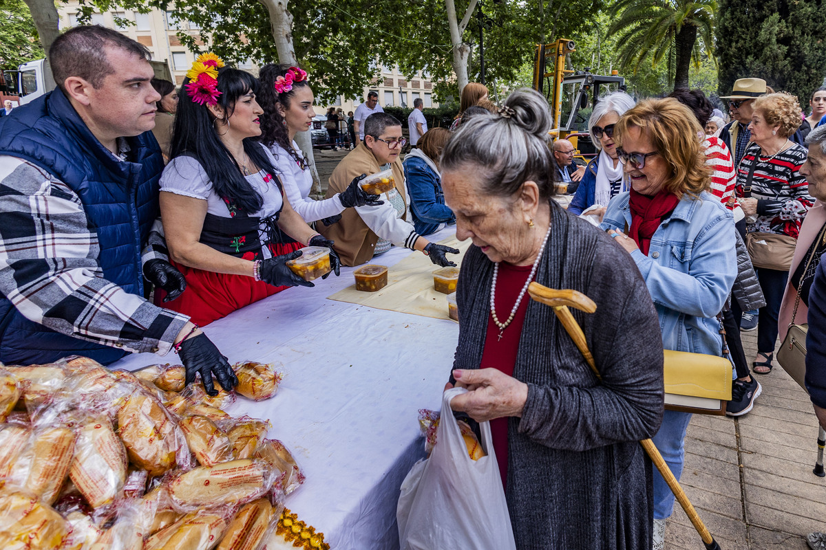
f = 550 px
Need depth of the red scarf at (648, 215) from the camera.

approx. 1.7 meters

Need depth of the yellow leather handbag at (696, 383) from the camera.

approx. 1.5 meters

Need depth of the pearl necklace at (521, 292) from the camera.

approx. 1.3 meters

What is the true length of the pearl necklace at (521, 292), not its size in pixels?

approx. 0.3 meters

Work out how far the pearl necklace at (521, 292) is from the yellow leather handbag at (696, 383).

approx. 0.6 meters

